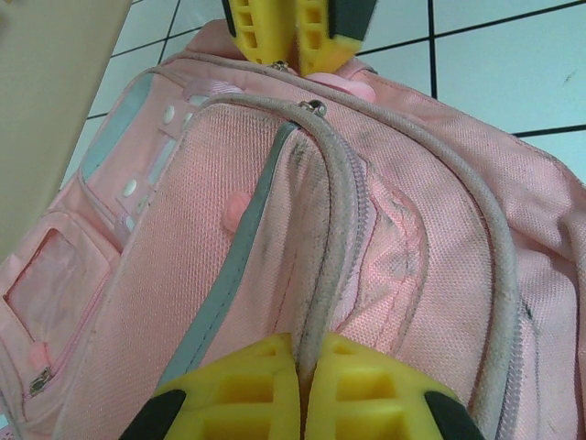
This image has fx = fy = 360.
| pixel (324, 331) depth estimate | 3 inches |
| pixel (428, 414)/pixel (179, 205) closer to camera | Pixel (428, 414) |
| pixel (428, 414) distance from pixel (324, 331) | 1 inch |
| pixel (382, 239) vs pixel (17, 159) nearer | Pixel (382, 239) |
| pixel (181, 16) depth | 18 inches |
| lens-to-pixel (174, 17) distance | 18 inches |
